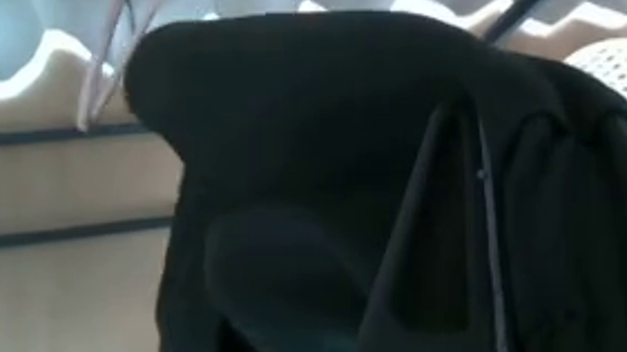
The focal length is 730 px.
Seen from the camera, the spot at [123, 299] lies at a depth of one hundred twenty-five centimetres.
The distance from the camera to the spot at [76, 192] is one hundred twenty-eight centimetres.
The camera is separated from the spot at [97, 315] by one hundred twenty-four centimetres.
